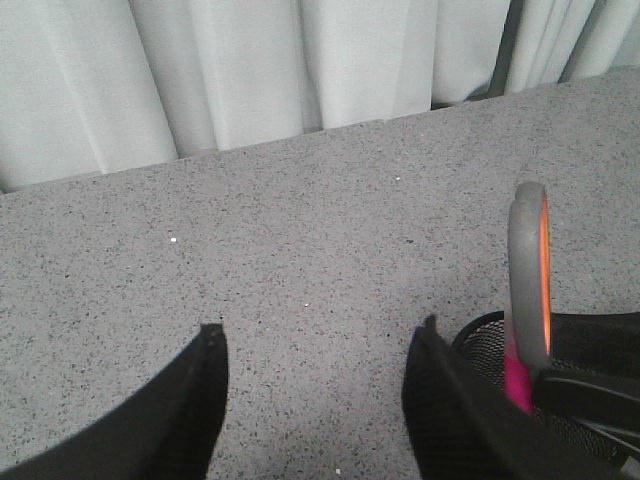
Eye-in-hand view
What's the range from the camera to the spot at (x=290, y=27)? Looks like 43.4 centimeters.
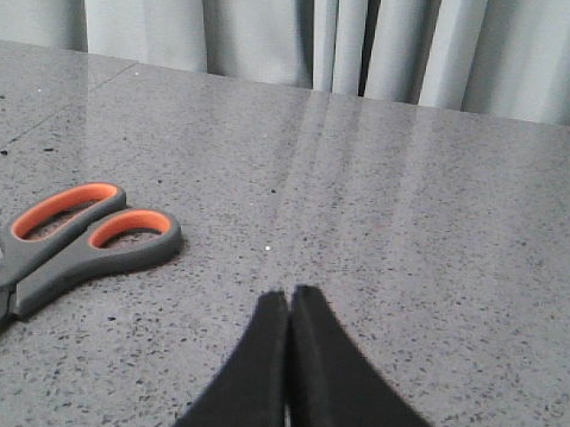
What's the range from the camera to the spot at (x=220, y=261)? Looks like 29.9 centimeters.
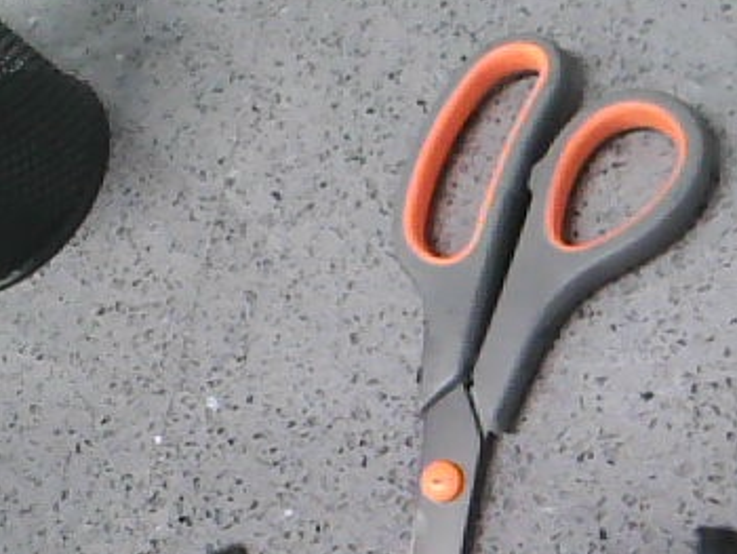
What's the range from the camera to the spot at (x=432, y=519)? Looks like 23.8 centimeters.
